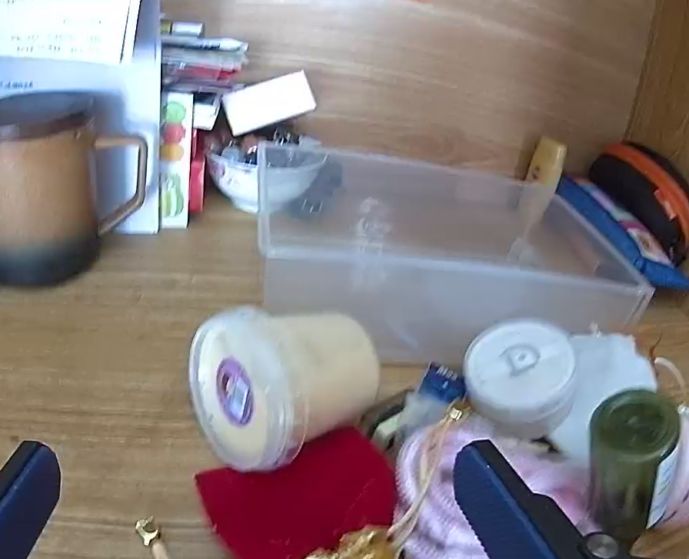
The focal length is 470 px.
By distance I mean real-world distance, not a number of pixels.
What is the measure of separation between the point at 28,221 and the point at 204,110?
151mm

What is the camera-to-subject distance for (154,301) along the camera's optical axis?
0.278m

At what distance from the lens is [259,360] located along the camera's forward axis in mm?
167

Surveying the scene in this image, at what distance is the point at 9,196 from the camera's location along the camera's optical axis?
0.220m

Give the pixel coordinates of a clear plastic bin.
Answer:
[443,268]

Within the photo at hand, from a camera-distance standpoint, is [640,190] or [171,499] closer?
[171,499]

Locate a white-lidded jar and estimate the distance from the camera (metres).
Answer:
(520, 375), 0.231 metres

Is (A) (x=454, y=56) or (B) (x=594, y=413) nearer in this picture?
(B) (x=594, y=413)

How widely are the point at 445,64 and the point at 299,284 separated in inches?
13.41

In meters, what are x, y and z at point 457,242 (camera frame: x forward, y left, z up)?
(0.412, -0.101, 0.033)

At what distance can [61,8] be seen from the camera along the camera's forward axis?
0.669 ft

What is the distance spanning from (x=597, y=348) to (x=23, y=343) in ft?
1.099

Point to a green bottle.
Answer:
[631,460]

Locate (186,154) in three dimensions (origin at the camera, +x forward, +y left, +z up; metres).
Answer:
(0.329, 0.115, 0.095)

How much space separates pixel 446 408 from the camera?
8.43 inches

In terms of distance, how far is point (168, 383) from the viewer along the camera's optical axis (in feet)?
0.738

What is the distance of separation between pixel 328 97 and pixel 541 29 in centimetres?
26.1

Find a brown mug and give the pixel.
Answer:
[43,191]

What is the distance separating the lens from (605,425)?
16.2 cm

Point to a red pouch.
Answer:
(297, 506)

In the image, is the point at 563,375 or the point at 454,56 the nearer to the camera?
the point at 563,375

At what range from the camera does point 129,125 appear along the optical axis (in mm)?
293
